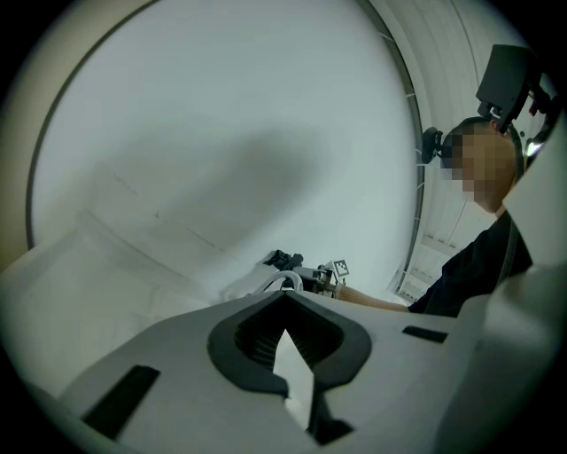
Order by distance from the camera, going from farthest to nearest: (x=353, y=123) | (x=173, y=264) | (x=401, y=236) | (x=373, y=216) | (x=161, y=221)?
(x=401, y=236) → (x=373, y=216) → (x=353, y=123) → (x=173, y=264) → (x=161, y=221)

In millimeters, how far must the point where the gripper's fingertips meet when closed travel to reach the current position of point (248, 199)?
297

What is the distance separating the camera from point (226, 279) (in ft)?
1.273

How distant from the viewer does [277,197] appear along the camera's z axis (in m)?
0.400

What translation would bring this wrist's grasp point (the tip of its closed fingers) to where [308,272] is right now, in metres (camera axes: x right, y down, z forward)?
(0.065, 0.082, 0.269)

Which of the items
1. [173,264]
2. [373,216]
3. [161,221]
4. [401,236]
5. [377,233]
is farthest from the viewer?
[401,236]

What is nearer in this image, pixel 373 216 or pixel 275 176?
pixel 275 176

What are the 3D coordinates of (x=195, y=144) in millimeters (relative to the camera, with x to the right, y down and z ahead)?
(-203, -188, 248)

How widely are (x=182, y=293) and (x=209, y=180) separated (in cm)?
33.6

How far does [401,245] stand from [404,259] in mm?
1492

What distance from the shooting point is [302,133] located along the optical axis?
37.1cm

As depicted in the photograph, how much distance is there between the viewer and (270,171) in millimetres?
363

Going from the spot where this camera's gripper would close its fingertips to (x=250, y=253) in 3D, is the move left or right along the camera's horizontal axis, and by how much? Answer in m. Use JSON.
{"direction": "left", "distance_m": 0.112}

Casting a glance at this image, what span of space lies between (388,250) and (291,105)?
5.316ft

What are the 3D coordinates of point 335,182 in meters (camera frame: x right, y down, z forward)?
(0.205, -0.177, 0.504)

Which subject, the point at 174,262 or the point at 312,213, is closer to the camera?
the point at 174,262

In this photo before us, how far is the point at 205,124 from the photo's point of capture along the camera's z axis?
0.243 meters

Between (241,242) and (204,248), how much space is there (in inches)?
4.15

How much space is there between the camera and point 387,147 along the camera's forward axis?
661 millimetres

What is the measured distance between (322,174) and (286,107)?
0.248m

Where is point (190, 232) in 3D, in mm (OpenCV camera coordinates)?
(-237, 16, 300)

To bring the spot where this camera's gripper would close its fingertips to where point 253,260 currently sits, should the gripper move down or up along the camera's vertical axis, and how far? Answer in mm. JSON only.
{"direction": "down", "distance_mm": 55}

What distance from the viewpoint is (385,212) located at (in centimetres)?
88.8

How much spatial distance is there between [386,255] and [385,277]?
2.388 feet

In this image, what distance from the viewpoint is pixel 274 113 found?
1.016 ft

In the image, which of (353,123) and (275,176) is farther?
(353,123)

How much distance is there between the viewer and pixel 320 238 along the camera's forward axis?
1.823ft
